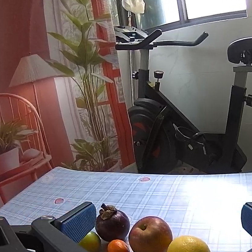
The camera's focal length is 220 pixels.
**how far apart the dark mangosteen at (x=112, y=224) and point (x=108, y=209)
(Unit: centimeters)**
about 2.9 cm

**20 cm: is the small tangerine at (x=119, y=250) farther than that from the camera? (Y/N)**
Y

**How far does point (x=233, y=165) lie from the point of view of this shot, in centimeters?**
about 103.5 cm

